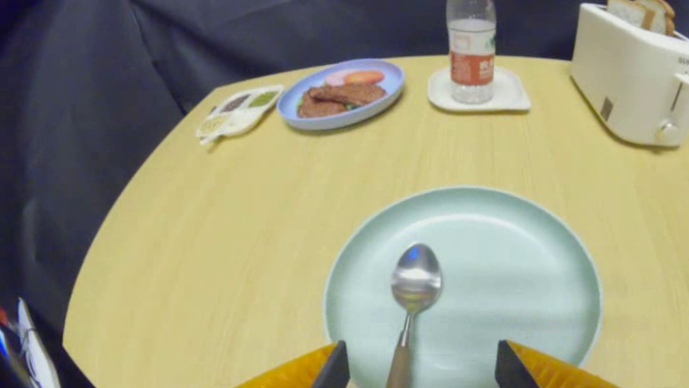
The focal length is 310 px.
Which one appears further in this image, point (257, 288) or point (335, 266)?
point (257, 288)

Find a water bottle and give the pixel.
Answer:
(470, 33)

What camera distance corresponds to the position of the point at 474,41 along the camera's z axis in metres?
0.31

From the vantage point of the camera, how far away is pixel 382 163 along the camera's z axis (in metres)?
0.35

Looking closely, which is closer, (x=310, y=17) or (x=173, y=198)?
(x=173, y=198)

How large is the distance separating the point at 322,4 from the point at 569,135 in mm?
612

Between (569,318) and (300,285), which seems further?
(300,285)

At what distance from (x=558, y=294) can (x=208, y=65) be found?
38.30 inches

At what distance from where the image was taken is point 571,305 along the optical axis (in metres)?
0.17

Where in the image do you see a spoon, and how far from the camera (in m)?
(403, 336), 0.183 m

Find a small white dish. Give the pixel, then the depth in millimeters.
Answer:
[239, 113], 517 millimeters

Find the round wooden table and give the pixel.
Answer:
(224, 246)

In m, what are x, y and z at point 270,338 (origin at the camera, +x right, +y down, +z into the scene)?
(-0.068, 0.132, 0.228)

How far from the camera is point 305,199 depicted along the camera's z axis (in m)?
0.34

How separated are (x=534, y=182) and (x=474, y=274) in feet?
0.45

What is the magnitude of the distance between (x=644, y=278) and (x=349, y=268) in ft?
0.83

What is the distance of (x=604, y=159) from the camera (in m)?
0.27

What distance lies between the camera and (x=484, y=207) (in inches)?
9.64

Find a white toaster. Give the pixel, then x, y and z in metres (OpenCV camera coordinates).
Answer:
(642, 74), at (0.297, -0.161, 0.189)

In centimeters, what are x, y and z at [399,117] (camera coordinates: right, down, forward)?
(7.2, -12.1, 41.5)

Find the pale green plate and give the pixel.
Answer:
[514,264]

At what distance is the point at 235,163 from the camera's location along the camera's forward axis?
430 mm

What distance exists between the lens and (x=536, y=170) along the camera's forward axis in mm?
283
